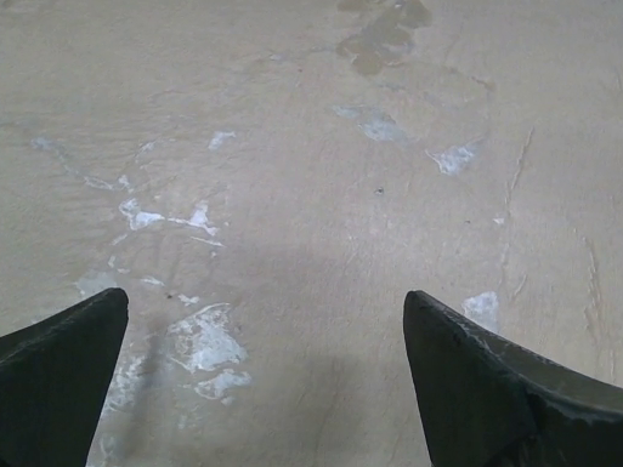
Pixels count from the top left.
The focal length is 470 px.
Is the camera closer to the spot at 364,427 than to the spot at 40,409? no
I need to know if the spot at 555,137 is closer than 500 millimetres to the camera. yes
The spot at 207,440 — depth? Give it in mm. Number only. 171
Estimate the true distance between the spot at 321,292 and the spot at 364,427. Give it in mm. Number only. 53
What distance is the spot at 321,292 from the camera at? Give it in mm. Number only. 193
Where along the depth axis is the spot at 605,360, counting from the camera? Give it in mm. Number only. 200
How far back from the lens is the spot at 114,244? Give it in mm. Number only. 187
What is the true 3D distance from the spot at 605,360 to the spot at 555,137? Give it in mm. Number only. 104
